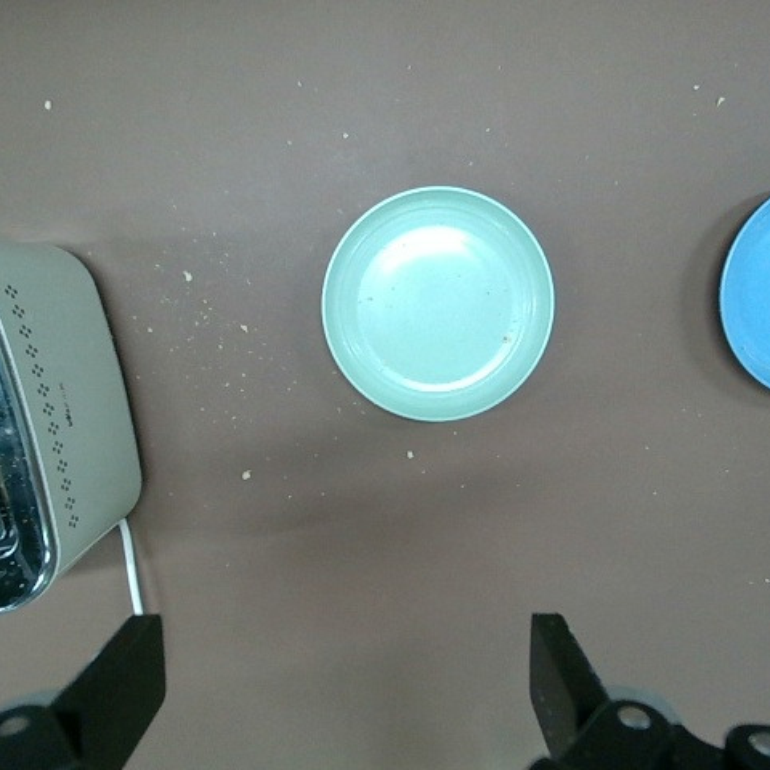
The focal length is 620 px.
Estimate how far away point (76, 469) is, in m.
0.426
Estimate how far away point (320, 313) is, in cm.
54.4
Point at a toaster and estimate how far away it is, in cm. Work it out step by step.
Pixel: (10, 312)
Endpoints: (5, 241), (5, 610)
Apparent span = 610 - 241 = 369 px
Real span ≈ 24.3 cm
Distance = focal length × real span / apparent span = 620 × 24.3 / 369 = 40.8 cm
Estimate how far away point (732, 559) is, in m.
0.596
